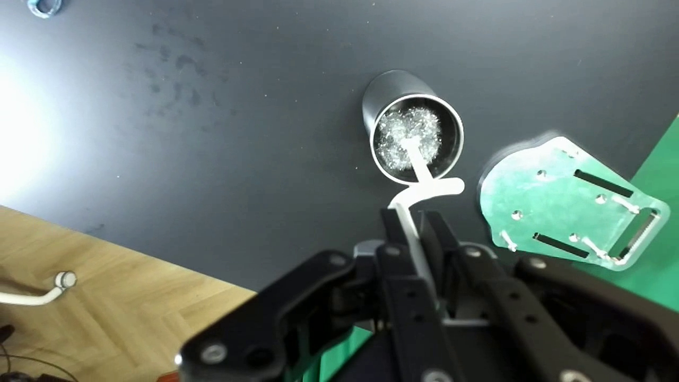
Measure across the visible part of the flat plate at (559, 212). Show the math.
Physical size: about 29.1 cm
Edge pixels: (488, 163), (636, 260)
Apparent size = sqrt((636 - 488)^2 + (260 - 163)^2) = 177 px
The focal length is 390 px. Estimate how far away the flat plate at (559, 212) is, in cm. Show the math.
Depth = focal length * physical size / apparent size = 390 * 29.1 / 177 = 64.1 cm
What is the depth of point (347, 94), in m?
0.568
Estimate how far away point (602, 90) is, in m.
0.549
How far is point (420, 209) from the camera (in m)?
0.628
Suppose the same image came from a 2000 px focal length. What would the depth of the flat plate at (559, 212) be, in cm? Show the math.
Depth = focal length * physical size / apparent size = 2000 * 29.1 / 177 = 328.8 cm
